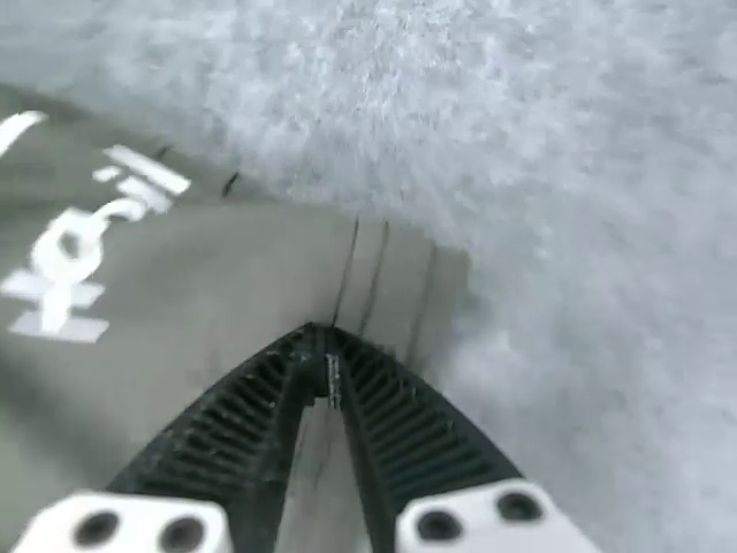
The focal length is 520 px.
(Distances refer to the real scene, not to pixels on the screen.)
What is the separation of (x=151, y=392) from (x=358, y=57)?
0.345ft

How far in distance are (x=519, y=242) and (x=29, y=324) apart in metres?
0.134

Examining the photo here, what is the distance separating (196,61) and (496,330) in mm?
113

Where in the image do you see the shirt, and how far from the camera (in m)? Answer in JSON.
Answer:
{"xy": [174, 300], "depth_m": 0.139}

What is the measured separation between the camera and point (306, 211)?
14.0cm

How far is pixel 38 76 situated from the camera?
131mm

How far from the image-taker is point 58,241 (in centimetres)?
12.9

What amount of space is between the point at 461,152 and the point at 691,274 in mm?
83

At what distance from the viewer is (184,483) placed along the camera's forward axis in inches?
3.26

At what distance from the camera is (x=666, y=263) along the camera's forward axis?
0.522 ft

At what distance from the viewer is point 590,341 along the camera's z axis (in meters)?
0.164

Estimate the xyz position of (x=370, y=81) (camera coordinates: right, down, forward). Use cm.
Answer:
(0.2, -5.0, 13.8)

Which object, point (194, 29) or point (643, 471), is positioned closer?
point (194, 29)

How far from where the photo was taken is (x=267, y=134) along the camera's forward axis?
0.456 feet

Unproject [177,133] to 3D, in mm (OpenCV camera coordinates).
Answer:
(-48, -36, 137)

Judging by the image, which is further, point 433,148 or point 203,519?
point 433,148

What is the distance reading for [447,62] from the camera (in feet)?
0.453

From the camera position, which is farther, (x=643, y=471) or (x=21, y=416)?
(x=643, y=471)
